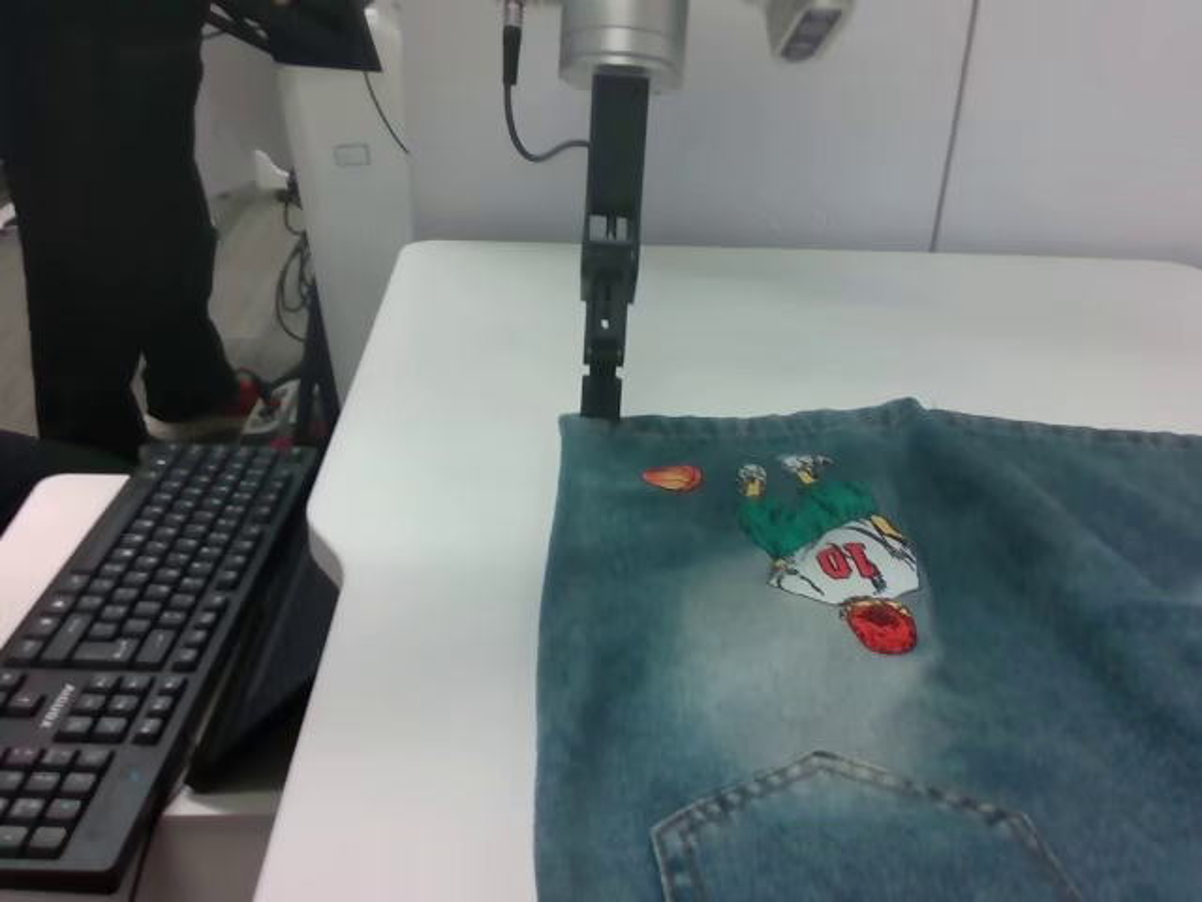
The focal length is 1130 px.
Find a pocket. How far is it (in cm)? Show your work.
Position in the image: (823, 827)
Edge pixels: (654, 826), (1033, 826)
Apparent size = 1033 − 654 = 379 px
Physical size ≈ 12.5 cm
Depth = focal length × physical size ÷ apparent size = 1130 × 12.5 ÷ 379 = 37.3 cm
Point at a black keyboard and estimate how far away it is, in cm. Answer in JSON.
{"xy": [164, 590], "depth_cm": 72.1}
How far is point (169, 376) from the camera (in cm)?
185.7
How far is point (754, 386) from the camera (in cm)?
64.5
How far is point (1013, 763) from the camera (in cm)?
40.1
